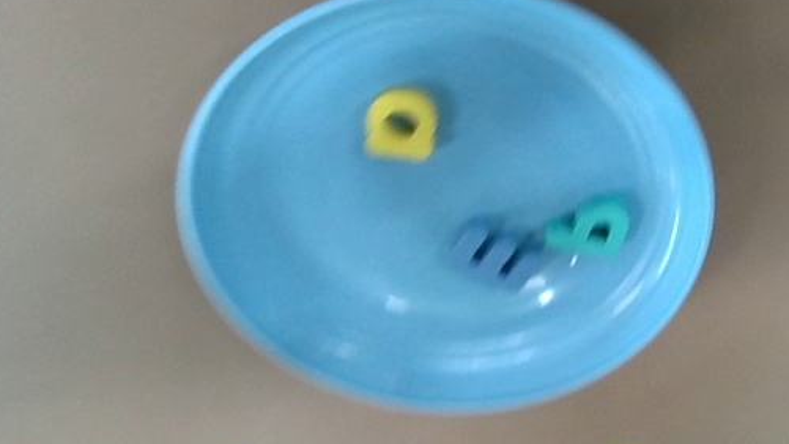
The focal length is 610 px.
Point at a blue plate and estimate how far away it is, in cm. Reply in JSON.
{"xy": [318, 241], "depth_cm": 25.3}
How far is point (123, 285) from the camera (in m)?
0.27
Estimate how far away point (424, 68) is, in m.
0.21
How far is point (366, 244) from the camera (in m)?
0.26
